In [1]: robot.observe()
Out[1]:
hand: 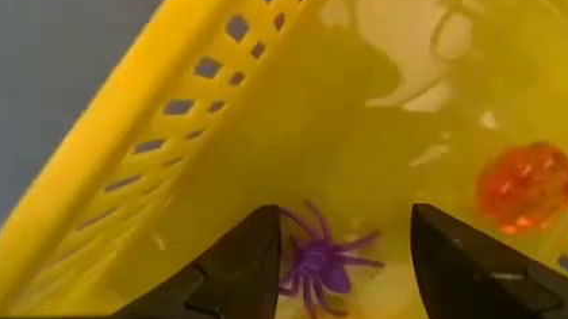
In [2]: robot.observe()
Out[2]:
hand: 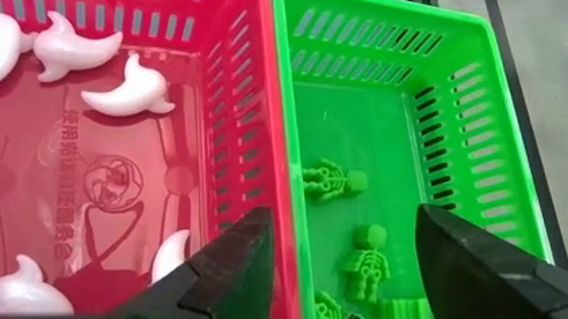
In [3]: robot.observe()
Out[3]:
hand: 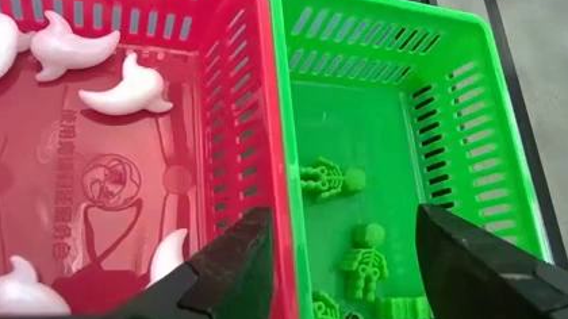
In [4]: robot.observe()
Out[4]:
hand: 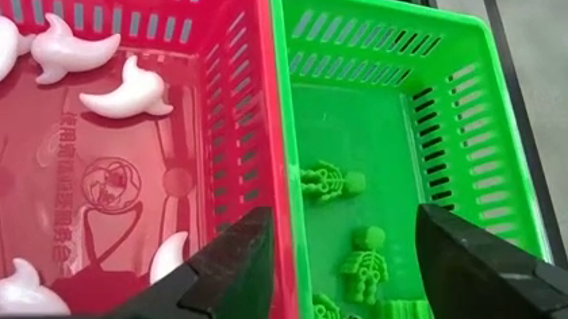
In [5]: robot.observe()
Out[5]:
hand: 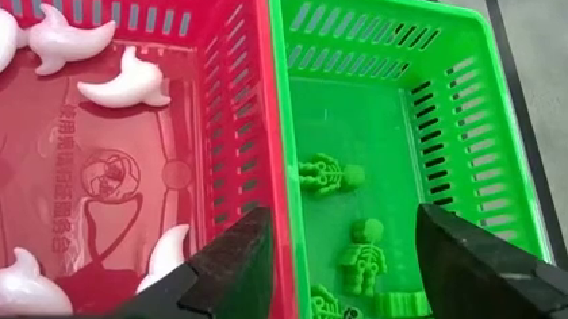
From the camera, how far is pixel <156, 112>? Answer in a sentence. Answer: The range from the camera to pixel <156, 112> is 186 mm.
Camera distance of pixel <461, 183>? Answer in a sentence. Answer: In this image, the depth of pixel <461, 183> is roughly 206 mm.
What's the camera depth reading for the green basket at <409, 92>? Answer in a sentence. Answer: In camera coordinates, the green basket at <409, 92> has a depth of 236 mm.
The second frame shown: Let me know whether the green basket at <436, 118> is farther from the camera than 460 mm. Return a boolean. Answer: false
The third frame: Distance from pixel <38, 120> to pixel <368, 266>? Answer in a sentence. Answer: A string stretched from pixel <368, 266> to pixel <38, 120> would measure 144 mm.
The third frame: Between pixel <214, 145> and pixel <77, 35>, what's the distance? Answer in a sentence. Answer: The estimated distance from pixel <77, 35> to pixel <214, 145> is 69 mm.
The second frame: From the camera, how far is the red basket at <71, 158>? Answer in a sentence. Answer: The camera depth at the red basket at <71, 158> is 168 mm.
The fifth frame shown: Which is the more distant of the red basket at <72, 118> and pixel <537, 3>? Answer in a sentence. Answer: Depth comparison of the red basket at <72, 118> and pixel <537, 3>: the farther is pixel <537, 3>.
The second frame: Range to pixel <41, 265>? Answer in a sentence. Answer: The distance between the camera and pixel <41, 265> comes out to 154 mm.
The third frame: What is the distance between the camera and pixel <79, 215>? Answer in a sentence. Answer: The depth of pixel <79, 215> is 163 mm.
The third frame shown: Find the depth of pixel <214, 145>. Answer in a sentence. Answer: In camera coordinates, pixel <214, 145> has a depth of 181 mm.
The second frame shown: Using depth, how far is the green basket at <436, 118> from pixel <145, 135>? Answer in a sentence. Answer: The real-world distance between the green basket at <436, 118> and pixel <145, 135> is approximately 142 mm.
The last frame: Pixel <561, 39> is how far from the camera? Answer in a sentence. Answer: The distance from the camera to pixel <561, 39> is 1637 mm.
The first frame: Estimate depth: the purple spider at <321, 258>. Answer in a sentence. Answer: The distance between the lens and the purple spider at <321, 258> is 110 mm.
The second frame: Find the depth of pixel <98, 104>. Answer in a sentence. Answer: Judging by eye, pixel <98, 104> is 171 mm from the camera.
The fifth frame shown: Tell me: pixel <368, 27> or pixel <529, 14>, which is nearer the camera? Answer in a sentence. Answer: Of the two, pixel <368, 27> and pixel <529, 14>, the one nearest the camera is pixel <368, 27>.
